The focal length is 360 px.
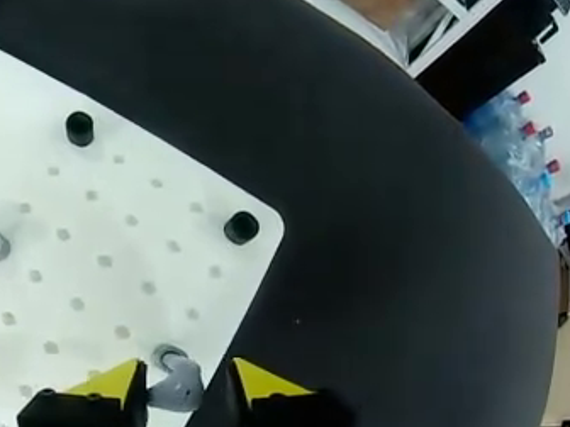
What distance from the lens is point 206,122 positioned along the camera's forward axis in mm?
169

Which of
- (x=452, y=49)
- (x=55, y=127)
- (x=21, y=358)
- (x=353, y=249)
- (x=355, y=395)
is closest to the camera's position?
(x=21, y=358)

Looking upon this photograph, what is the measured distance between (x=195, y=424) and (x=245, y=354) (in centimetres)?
3.6

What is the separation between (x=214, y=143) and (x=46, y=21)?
0.12 meters

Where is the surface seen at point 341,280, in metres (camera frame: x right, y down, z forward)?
(0.029, 0.033, 0.177)

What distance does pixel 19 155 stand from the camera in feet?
0.38

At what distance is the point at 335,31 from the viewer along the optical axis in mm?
253

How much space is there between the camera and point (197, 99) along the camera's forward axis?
0.17m

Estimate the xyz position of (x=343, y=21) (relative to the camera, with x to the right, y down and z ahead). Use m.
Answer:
(0.285, -0.800, 1.347)

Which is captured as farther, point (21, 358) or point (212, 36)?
point (212, 36)

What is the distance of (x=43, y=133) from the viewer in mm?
125

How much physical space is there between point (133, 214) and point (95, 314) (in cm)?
4.3

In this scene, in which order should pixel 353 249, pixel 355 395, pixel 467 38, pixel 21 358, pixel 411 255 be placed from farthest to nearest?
pixel 467 38, pixel 411 255, pixel 353 249, pixel 355 395, pixel 21 358

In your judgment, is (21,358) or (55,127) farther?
(55,127)

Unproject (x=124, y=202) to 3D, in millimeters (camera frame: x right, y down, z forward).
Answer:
(-63, -5, 133)

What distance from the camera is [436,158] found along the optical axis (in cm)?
25.5

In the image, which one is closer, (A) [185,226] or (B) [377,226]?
(A) [185,226]

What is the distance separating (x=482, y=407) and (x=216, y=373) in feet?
0.70

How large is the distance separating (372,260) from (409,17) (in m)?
1.91

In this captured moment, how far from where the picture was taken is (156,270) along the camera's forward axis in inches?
5.17

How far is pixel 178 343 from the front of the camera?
0.13 meters

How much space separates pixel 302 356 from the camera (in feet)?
0.51

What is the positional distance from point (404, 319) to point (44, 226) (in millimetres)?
186
